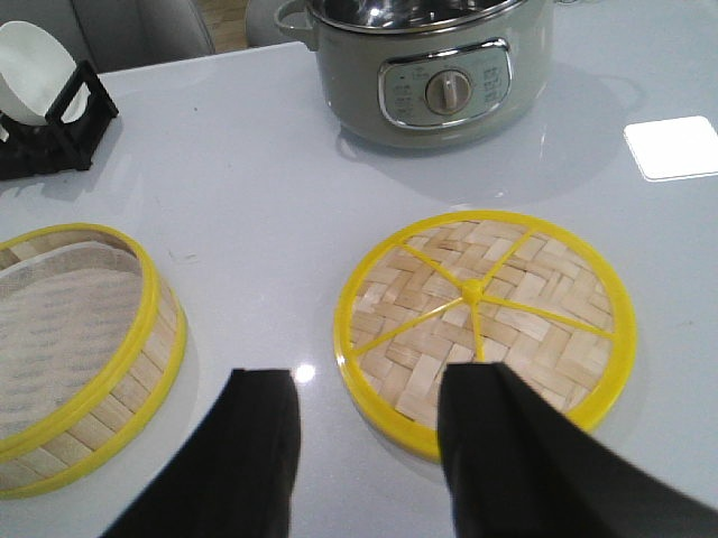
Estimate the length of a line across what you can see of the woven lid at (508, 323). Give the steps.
Physical size ≈ 21.6 cm
Opposite edges: (338, 357), (629, 299)
Size in pixels = √((629 − 338)² + (357 − 299)²) = 297 px
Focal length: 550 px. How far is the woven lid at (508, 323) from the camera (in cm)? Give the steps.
Depth = focal length × physical size ÷ size in pixels = 550 × 21.6 ÷ 297 = 40.0 cm
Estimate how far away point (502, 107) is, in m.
0.53
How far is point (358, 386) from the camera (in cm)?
39.6
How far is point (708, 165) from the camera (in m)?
0.50
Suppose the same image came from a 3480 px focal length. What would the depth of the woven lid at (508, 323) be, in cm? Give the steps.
Depth = focal length × physical size ÷ size in pixels = 3480 × 21.6 ÷ 297 = 253.1 cm
